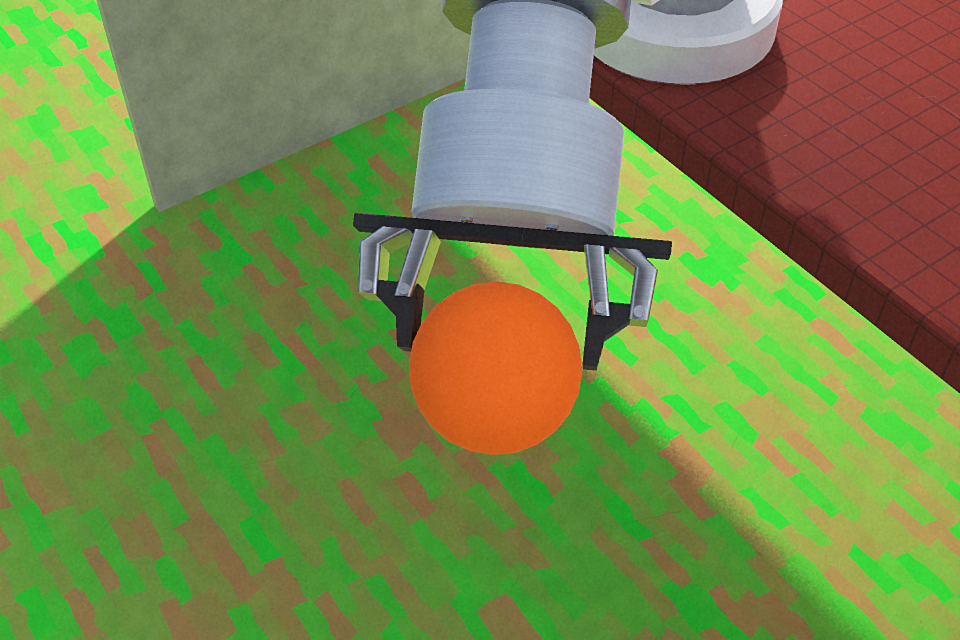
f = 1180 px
So how far away from us is pixel column 257, row 334 in this picture?
A) 621 cm
B) 337 cm
C) 1142 cm
D) 183 cm

D

How far away does pixel column 546, row 134 sit from the point where this was shot?
A) 64 cm
B) 45 cm
C) 133 cm
D) 92 cm

B

Between pixel column 45, row 230 and pixel column 437, row 321, which is further from where the shot was taken?
A) pixel column 437, row 321
B) pixel column 45, row 230

B

Depth to pixel column 519, row 156, please.
A) 45 cm
B) 25 cm

A

Quick one: depth of pixel column 394, row 270?
A) 425 cm
B) 286 cm
C) 192 cm
D) 129 cm

C

Quick sanity check: pixel column 493, row 131 more than 80 cm out from the camera?
A) No
B) Yes

A

